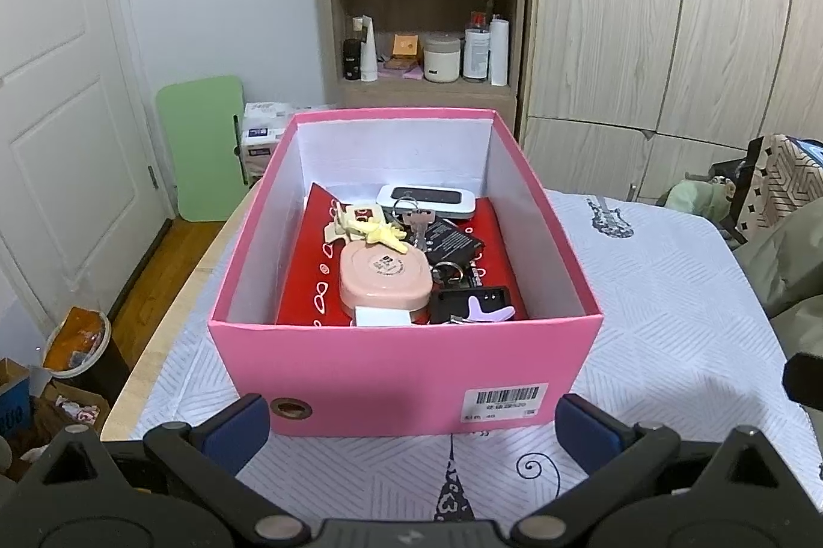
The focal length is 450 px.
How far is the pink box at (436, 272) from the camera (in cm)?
26.3
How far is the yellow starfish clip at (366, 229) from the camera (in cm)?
38.5
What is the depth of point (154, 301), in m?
1.383
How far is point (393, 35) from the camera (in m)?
1.150
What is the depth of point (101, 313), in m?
0.979
